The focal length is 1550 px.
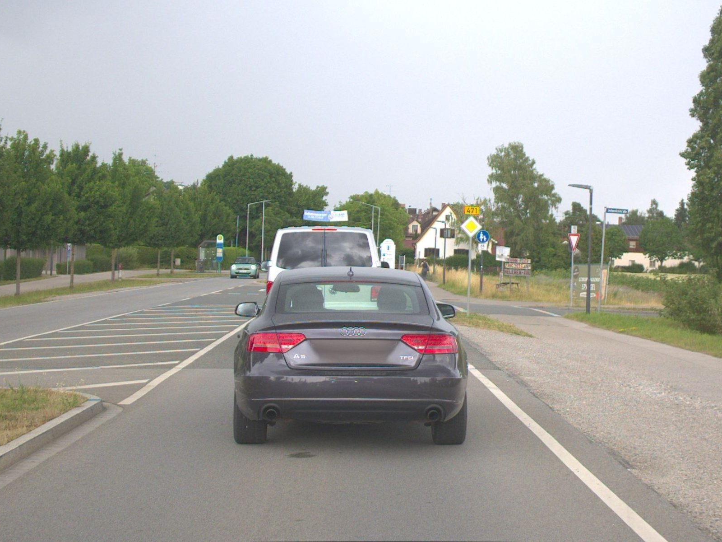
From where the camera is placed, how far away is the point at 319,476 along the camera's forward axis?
1057 cm

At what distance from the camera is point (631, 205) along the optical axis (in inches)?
1947

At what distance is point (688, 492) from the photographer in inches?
408

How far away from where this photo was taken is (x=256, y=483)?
10.2 metres

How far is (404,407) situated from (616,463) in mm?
1636

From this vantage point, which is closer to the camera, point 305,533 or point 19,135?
point 305,533

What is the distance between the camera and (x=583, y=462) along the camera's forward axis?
11.3 meters

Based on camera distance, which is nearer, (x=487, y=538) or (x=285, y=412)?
(x=487, y=538)

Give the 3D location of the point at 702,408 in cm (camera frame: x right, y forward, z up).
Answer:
(383, 1729, -152)

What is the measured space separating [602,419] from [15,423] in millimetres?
5554

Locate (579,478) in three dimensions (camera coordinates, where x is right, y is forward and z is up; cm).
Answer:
(150, 1059, -141)

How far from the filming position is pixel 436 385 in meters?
11.0

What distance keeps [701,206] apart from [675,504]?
170 feet

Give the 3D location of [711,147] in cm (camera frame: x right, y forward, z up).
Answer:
(1352, 5949, 475)

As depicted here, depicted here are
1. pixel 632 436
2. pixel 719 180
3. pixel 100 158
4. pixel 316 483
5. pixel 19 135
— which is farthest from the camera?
pixel 100 158

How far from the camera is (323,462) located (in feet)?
36.7

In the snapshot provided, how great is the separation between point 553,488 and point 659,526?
4.72ft

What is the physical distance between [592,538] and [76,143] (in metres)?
70.1

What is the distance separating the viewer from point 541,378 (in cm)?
2018

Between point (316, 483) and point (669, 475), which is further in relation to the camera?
point (669, 475)

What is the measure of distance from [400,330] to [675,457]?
8.78 ft

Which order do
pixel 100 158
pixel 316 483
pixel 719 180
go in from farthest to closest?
pixel 100 158 > pixel 719 180 > pixel 316 483

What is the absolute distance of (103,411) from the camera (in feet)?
45.8
